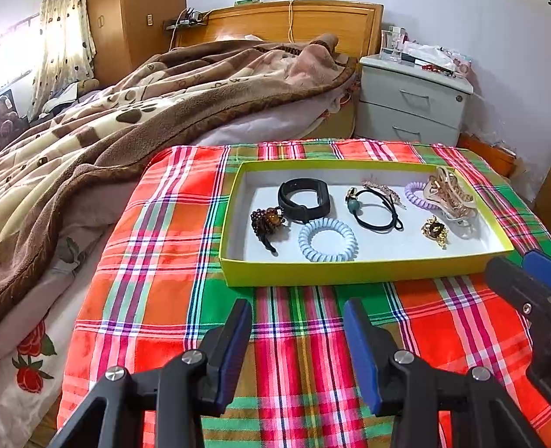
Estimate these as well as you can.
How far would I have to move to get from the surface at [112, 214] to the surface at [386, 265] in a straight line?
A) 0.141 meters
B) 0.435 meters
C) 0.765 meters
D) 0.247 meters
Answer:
B)
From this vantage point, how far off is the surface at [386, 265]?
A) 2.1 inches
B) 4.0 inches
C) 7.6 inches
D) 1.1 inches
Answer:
C)
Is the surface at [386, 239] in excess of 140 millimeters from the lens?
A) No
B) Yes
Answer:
B)
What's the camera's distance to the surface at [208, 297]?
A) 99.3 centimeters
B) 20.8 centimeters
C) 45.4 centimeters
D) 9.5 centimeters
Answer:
B)
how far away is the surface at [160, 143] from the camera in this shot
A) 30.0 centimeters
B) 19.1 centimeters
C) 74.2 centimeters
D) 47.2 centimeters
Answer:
D)
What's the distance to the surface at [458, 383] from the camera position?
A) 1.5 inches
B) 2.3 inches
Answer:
B)
